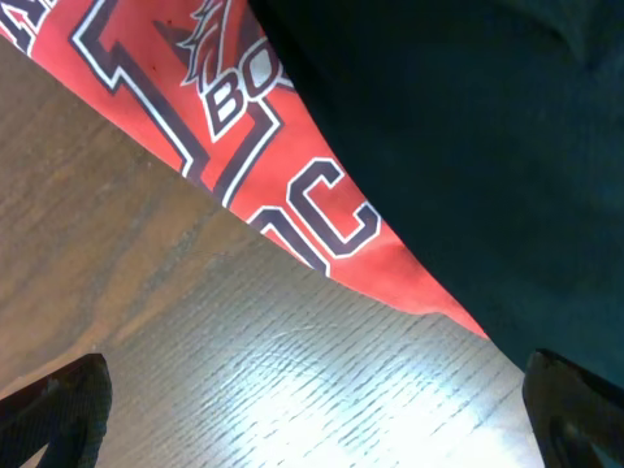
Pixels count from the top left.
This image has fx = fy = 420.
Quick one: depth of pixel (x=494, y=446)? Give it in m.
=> 0.234 m.
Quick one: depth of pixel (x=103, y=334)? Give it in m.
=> 0.219 m.
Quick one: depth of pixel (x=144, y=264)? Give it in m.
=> 0.215 m.
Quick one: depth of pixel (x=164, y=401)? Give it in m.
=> 0.225 m.
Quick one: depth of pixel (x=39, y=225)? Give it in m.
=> 0.211 m.
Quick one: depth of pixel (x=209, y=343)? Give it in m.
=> 0.222 m.
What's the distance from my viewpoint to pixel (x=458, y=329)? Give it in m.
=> 0.225 m.
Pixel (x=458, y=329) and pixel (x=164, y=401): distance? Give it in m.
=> 0.162 m.
